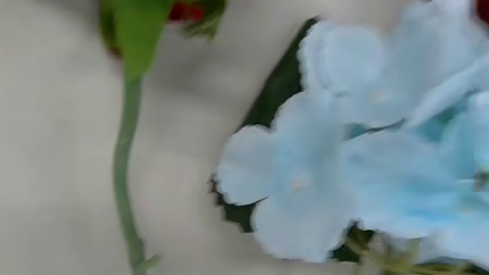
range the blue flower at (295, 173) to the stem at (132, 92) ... 0.052 m.
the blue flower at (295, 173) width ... 0.037 m.
